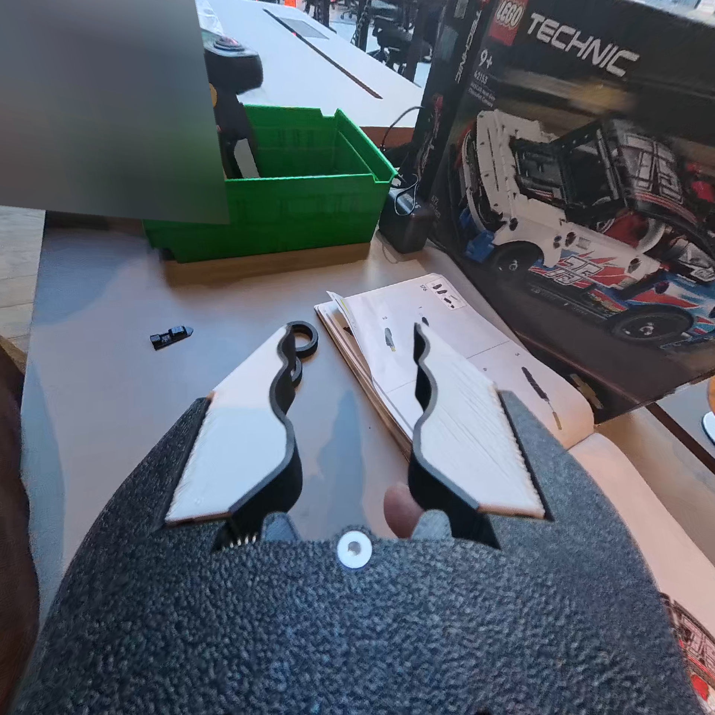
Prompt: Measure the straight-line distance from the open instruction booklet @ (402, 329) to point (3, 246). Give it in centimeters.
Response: 180.4

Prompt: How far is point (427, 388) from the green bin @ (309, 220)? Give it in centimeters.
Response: 34.4

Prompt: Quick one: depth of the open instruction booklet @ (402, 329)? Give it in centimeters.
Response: 34.5

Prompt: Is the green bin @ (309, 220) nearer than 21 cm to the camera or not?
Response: no

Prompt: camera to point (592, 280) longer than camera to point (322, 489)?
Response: yes

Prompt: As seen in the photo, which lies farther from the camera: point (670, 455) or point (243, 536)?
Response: point (670, 455)

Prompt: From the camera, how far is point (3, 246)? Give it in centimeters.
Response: 123.7

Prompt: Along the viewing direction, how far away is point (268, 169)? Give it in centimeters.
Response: 48.9

